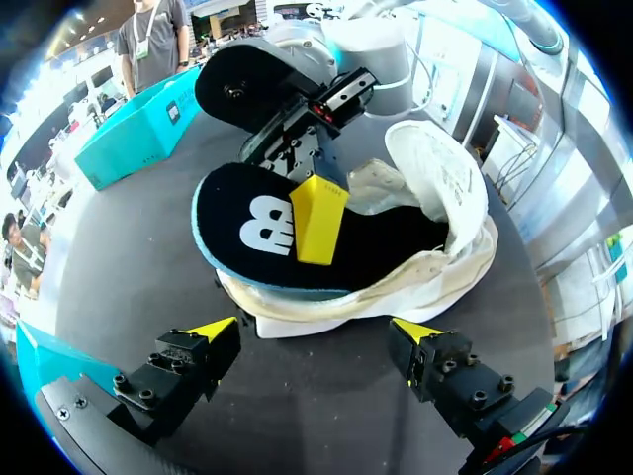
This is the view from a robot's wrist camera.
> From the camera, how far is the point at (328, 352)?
It's roughly 17.5cm from the lens.
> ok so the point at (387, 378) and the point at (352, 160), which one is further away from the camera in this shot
The point at (352, 160) is deeper.
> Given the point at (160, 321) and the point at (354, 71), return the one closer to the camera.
the point at (354, 71)
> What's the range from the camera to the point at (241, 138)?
Its depth is about 35.4cm.
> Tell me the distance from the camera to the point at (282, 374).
Looks like 16.4cm.
